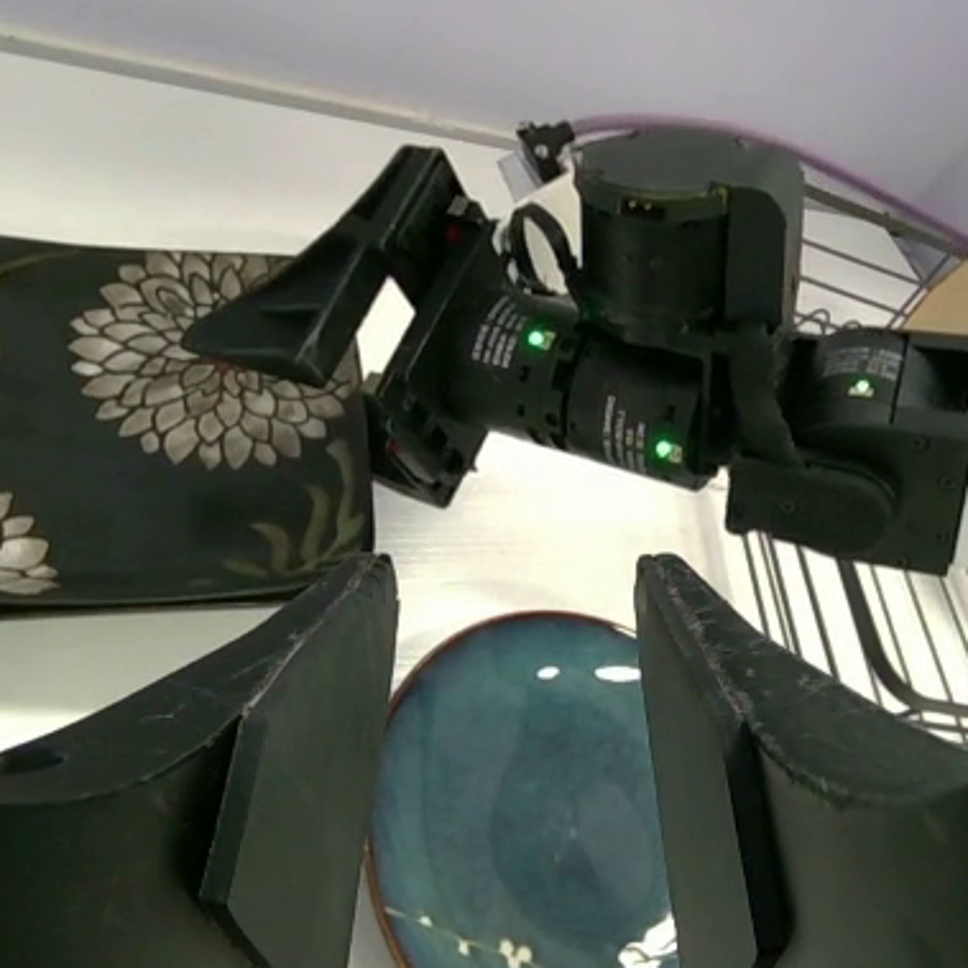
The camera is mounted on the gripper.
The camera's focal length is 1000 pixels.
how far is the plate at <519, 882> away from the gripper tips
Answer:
311mm
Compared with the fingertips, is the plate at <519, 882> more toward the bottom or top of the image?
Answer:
bottom
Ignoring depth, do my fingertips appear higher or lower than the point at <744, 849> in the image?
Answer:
higher
